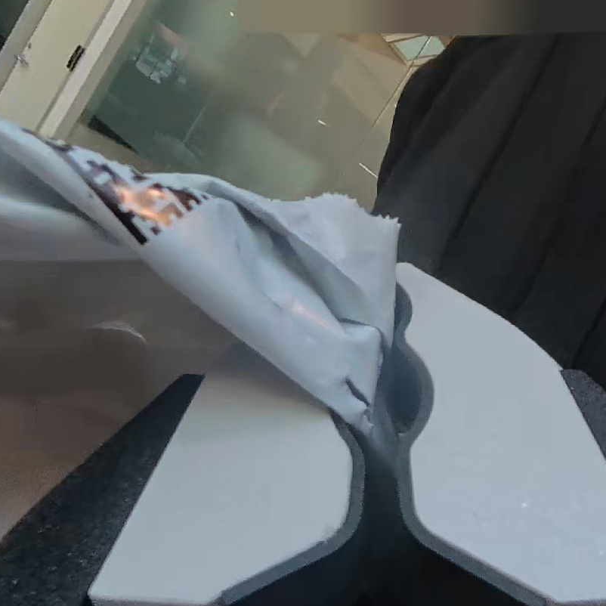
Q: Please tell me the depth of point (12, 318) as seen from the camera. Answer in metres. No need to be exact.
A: about 0.11 metres
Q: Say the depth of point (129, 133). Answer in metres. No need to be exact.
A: about 3.38 metres
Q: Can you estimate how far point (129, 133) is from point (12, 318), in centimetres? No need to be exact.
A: about 349 centimetres
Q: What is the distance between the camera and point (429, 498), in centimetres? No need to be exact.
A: about 7 centimetres
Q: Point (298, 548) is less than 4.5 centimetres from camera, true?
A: no
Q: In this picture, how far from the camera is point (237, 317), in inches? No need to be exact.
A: about 3 inches
